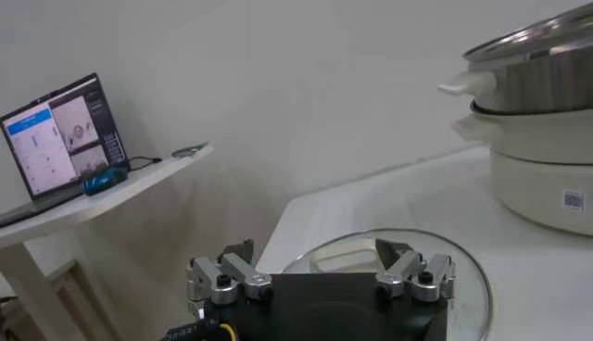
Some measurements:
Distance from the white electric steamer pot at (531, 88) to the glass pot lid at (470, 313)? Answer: ~23.4 cm
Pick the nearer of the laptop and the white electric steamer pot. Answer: The white electric steamer pot
